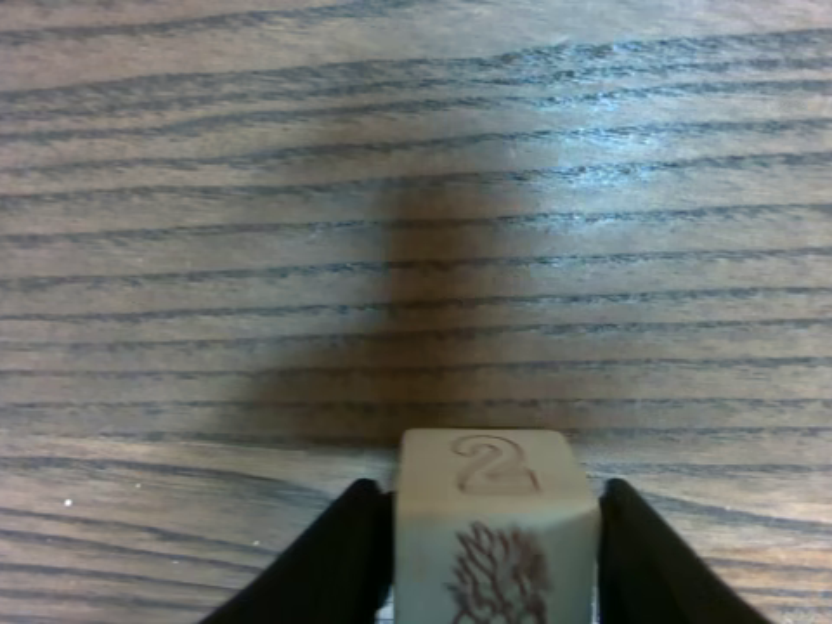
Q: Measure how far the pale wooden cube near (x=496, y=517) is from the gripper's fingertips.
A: 1.7 cm.
